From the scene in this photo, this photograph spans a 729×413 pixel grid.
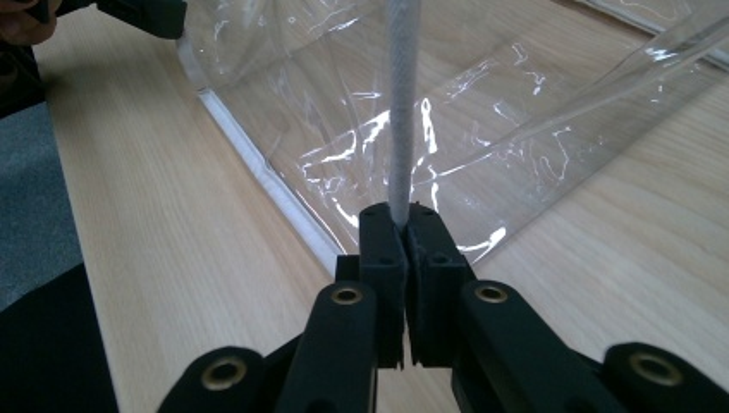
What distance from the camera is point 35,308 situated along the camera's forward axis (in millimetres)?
271

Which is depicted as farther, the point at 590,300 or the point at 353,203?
the point at 353,203

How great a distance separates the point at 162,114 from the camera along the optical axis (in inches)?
9.71

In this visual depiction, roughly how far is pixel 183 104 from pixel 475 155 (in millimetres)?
192

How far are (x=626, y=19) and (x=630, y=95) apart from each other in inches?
2.91

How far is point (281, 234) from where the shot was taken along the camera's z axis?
0.605 ft

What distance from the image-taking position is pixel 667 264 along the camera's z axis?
0.504 ft

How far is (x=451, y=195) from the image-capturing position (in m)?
0.184

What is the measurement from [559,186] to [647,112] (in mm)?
73

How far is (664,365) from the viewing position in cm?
5.4

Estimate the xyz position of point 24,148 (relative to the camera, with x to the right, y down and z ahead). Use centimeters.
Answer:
(-118.5, -20.1, 129.8)

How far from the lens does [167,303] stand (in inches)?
6.76

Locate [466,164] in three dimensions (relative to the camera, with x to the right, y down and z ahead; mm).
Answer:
(53, -22, 193)

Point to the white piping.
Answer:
(399, 110)

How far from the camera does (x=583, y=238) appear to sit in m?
0.164

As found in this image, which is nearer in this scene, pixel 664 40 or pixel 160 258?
pixel 160 258

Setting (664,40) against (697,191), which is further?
(664,40)

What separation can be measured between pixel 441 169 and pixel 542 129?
0.061m
